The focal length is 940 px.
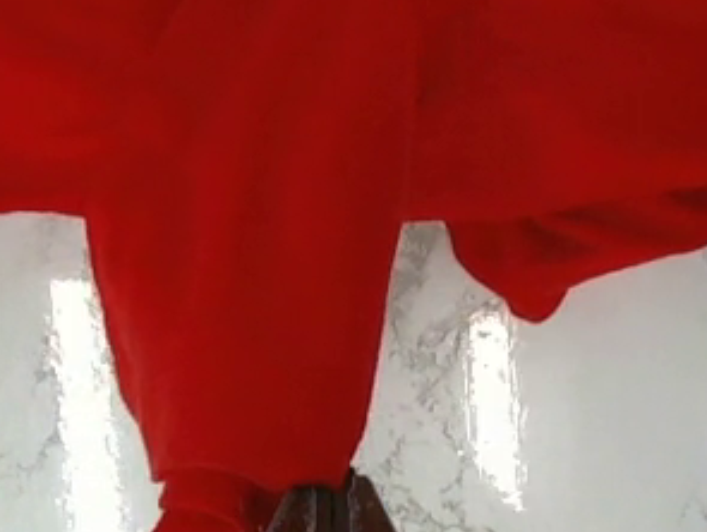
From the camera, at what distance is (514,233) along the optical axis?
305 mm

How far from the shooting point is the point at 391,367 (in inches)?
12.83

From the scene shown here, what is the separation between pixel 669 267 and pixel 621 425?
5.7cm

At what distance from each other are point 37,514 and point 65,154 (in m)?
0.13

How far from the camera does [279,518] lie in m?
0.12

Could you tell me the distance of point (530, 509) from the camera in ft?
1.06

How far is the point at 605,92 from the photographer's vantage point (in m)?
0.30

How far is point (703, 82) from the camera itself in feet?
0.98

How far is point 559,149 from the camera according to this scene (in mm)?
292

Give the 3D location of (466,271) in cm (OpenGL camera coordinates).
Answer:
(3.9, -0.3, -32.5)

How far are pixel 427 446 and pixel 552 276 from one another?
0.242 ft

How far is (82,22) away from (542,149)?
0.15 metres

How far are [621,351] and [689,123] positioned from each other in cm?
7.9

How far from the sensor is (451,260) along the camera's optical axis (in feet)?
1.07

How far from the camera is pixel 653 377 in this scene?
1.058ft

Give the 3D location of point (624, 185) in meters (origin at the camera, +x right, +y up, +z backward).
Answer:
(0.083, 0.024, -0.292)

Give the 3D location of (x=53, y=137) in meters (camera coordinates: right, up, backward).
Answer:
(-0.094, 0.040, -0.297)
